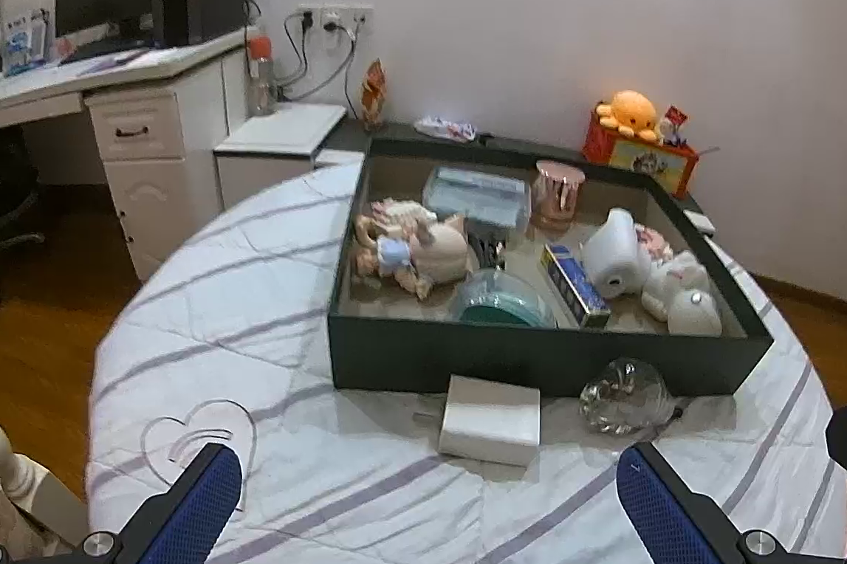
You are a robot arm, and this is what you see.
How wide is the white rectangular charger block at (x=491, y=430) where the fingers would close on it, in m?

0.050

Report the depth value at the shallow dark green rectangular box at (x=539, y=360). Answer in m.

0.235

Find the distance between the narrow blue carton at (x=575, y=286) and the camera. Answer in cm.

31.4

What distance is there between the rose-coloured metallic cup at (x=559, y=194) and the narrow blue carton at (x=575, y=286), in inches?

4.0

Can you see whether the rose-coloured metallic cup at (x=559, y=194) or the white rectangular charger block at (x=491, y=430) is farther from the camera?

rose-coloured metallic cup

